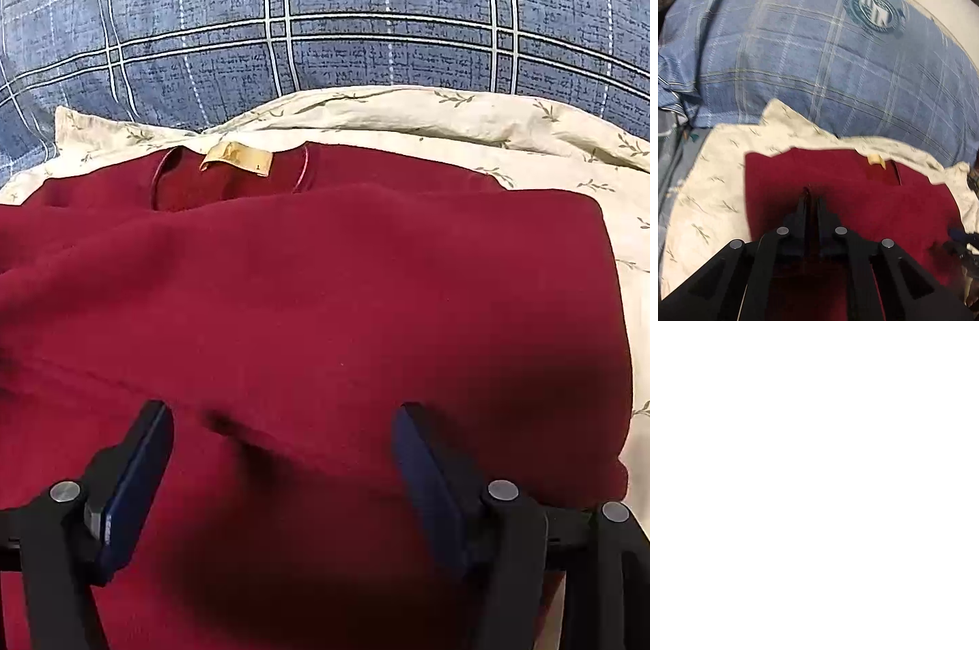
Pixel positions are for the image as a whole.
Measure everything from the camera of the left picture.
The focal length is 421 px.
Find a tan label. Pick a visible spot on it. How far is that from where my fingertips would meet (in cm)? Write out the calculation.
Where the fingertips would meet: at (282, 412), depth ≈ 12.9 cm
Tan label: at (238, 159), depth ≈ 25.4 cm
Forward = object depth - fingertip depth = 25.4 - 12.9 = 12.5 cm
Right of the fingertips ≈ -2.7 cm
Down from the fingertips ≈ -12.3 cm
Straight-line distance = sqrt(forward^2 + right^2 + down^2) = sqrt(12.5^2 + (-2.7)^2 + (-12.3)^2) = 17.7 cm
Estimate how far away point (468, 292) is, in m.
0.137
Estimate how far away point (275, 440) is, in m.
0.130
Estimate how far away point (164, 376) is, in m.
0.152
